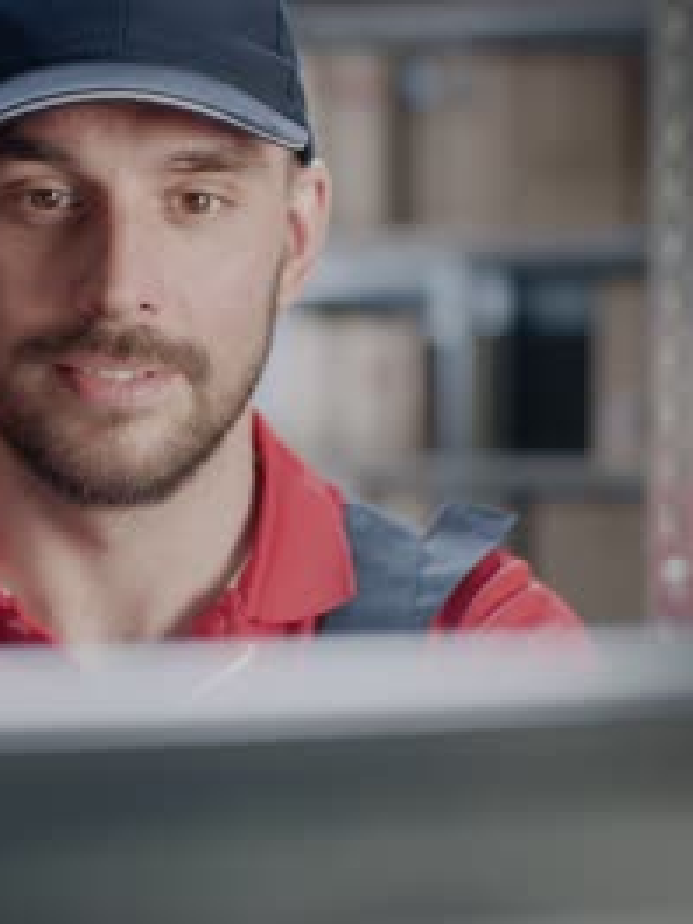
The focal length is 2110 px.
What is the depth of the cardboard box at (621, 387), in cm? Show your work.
Edge pixels: (620, 281), (617, 467)
Real span ≈ 33.9 cm
Span in pixels = √((620 - 617)² + (467 - 281)²) = 186 px
Depth = focal length × real span / span in pixels = 2110 × 33.9 / 186 = 384.6 cm
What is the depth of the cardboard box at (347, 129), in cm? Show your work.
Edge pixels: (347, 48), (346, 230)
Real span ≈ 33.5 cm
Span in pixels = √((347 - 346)² + (230 - 48)²) = 182 px
Depth = focal length × real span / span in pixels = 2110 × 33.5 / 182 = 388.4 cm
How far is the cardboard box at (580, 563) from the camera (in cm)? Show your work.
Edge pixels: (588, 503), (588, 622)
Real span ≈ 21.3 cm
Span in pixels = 622 - 503 = 119 px
Depth = focal length × real span / span in pixels = 2110 × 21.3 / 119 = 377.7 cm
